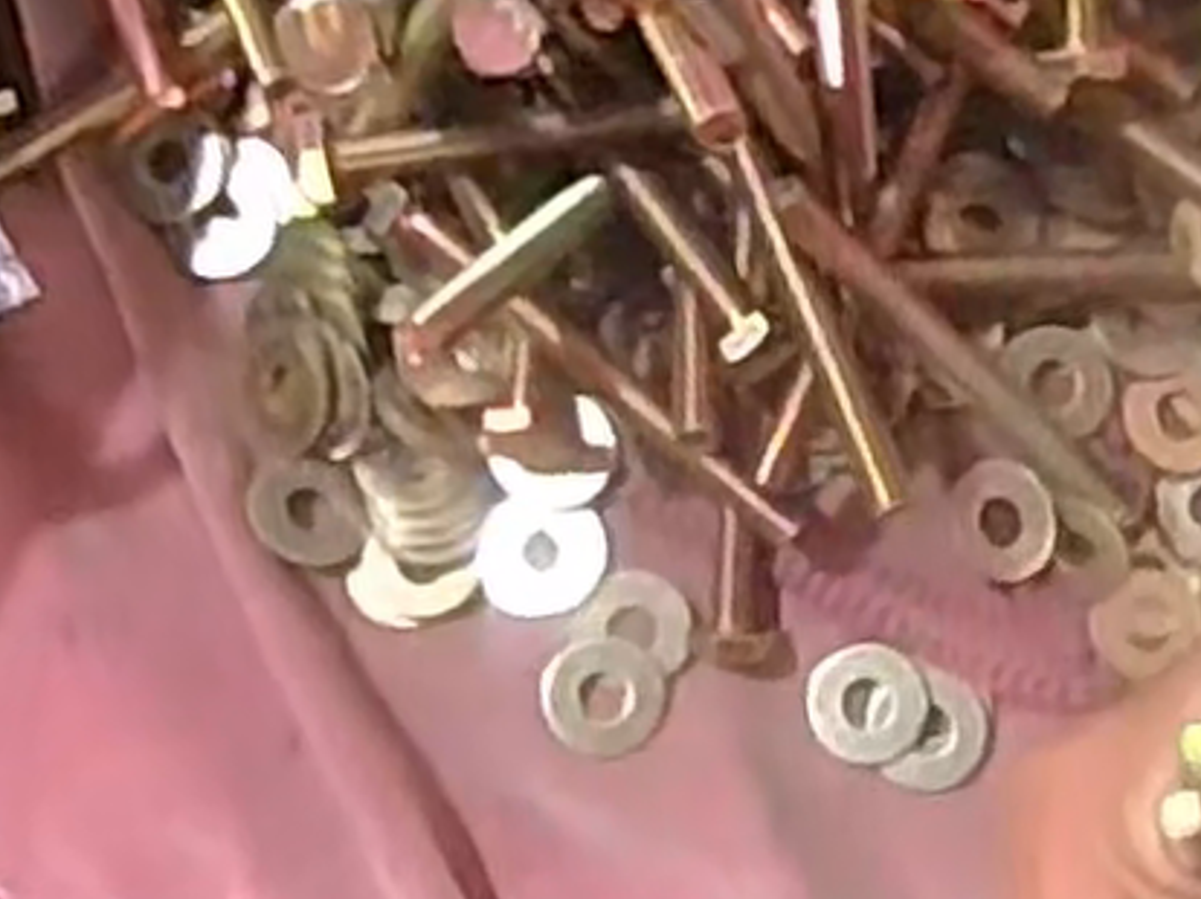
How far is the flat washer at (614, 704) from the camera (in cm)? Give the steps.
Edges: (538, 697), (671, 697)
Actual size ≈ 2.7 cm
Size in the image = 671 - 538 = 133 px
Focal length ≈ 2010 px
Depth = focal length × actual size / size in the image = 2010 × 2.7 / 133 = 40.8 cm
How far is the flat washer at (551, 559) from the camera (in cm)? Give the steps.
Edges: (475, 559), (611, 559)
Actual size ≈ 2.8 cm
Size in the image = 611 - 475 = 136 px
Depth = focal length × actual size / size in the image = 2010 × 2.8 / 136 = 41.4 cm
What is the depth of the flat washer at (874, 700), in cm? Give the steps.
Edges: (869, 642), (869, 770)
Actual size ≈ 2.7 cm
Size in the image = 770 - 642 = 128 px
Depth = focal length × actual size / size in the image = 2010 × 2.7 / 128 = 42.4 cm
